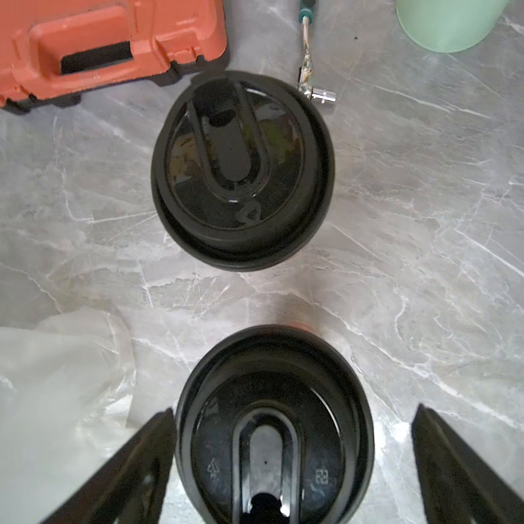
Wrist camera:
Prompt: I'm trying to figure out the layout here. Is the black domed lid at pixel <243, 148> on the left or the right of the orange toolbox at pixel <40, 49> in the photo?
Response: Right

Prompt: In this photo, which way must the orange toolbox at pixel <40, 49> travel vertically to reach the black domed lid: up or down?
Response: Down

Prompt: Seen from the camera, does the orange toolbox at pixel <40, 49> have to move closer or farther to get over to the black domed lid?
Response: Closer

